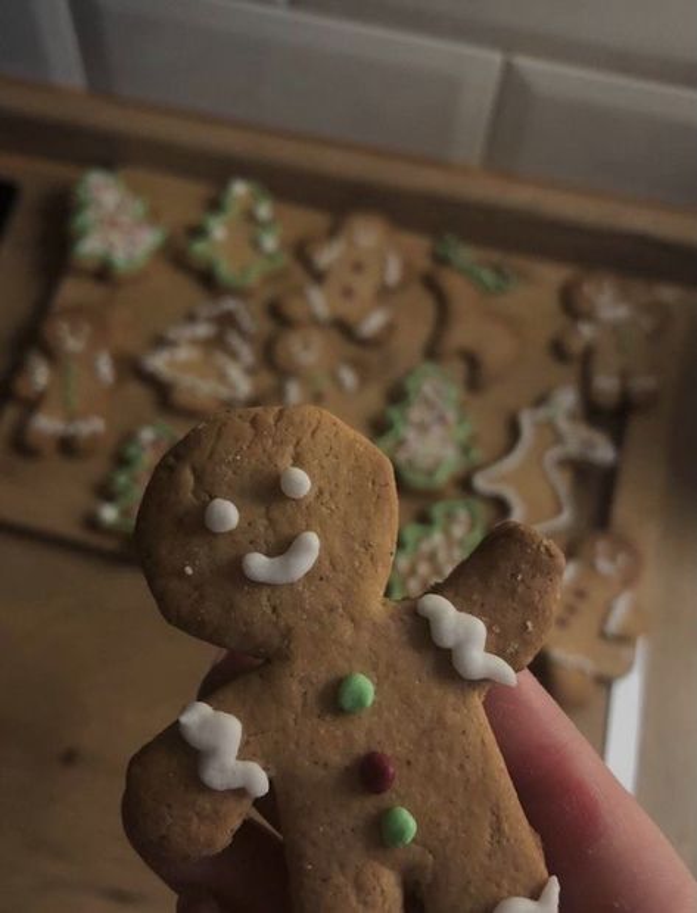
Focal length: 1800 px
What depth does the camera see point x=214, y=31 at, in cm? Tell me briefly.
Roughly 95.2 cm from the viewpoint.
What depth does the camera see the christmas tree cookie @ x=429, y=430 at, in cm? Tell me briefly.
Roughly 91.8 cm from the viewpoint.
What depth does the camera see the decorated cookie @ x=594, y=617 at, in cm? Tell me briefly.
Roughly 87.5 cm from the viewpoint.
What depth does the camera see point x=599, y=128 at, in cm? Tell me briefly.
Roughly 96.2 cm from the viewpoint.
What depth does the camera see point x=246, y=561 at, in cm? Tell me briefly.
Roughly 63.7 cm from the viewpoint.
